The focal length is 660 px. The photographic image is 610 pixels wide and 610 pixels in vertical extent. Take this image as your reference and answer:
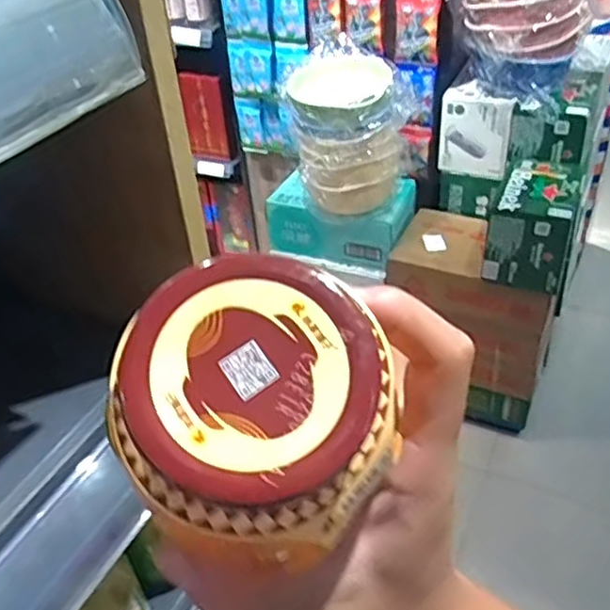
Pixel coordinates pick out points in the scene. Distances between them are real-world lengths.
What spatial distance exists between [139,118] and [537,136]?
1473 millimetres

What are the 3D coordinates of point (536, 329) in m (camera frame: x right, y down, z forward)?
(0.559, 0.060, 1.600)

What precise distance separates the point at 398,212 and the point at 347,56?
408 mm

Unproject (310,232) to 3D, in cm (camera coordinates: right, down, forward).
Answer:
(1.4, -19.3, 177.7)

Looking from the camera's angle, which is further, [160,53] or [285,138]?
[285,138]

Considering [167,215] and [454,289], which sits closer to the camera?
[167,215]

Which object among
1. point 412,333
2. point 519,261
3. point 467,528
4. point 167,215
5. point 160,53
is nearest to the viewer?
point 412,333

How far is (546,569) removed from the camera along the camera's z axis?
5.475 ft

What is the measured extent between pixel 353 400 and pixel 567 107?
1.61 metres

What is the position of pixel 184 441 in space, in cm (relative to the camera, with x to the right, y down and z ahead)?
(-2.8, 3.2, 15.7)

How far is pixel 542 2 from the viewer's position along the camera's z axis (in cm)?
144.7

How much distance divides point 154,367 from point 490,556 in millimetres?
1704

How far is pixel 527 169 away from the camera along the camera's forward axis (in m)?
1.59

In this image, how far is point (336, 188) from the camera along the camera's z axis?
5.351 ft

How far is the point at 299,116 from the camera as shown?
155.0 centimetres

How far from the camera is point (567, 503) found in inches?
69.59

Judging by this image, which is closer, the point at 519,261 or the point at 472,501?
the point at 519,261

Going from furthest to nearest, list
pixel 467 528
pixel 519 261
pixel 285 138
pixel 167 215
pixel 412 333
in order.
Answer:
pixel 285 138
pixel 467 528
pixel 519 261
pixel 167 215
pixel 412 333

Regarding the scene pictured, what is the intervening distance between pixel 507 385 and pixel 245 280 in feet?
5.57

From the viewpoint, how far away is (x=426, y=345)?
0.21m

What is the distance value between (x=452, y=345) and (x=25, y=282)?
323 millimetres

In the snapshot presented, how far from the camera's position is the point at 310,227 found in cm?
176.2

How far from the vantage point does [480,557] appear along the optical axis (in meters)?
1.66
